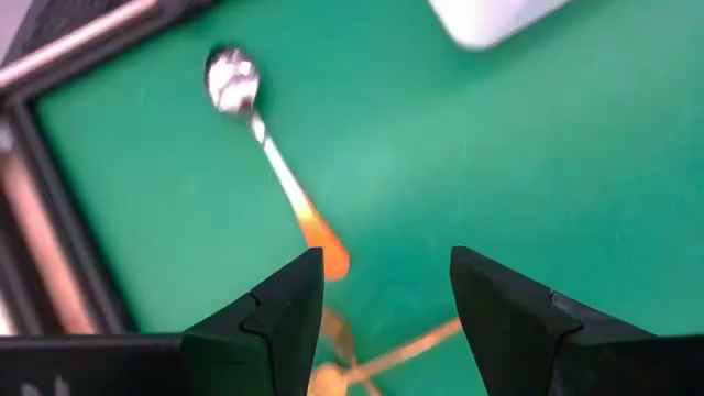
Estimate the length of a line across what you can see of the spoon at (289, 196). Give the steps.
True size ≈ 20.2 cm
Edges: (217, 50), (330, 280)
Size in the image = sqrt((330 - 217)^2 + (280 - 50)^2) = 256 px
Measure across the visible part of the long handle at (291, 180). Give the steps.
True size ≈ 14.4 cm
Edges: (255, 113), (343, 277)
Size in the image = sqrt((343 - 255)^2 + (277 - 113)^2) = 186 px
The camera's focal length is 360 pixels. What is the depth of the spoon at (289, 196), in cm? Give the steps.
Distance = focal length * true size / size in the image = 360 * 20.2 / 256 = 28.4 cm
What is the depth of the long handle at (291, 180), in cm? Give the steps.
Distance = focal length * true size / size in the image = 360 * 14.4 / 186 = 27.9 cm
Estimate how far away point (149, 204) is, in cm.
28.1
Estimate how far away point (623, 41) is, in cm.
26.9
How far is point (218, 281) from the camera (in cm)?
27.4
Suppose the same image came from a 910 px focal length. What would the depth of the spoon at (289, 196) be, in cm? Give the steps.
Distance = focal length * true size / size in the image = 910 * 20.2 / 256 = 71.8 cm
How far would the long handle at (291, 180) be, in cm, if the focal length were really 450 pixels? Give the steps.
Distance = focal length * true size / size in the image = 450 * 14.4 / 186 = 34.8 cm
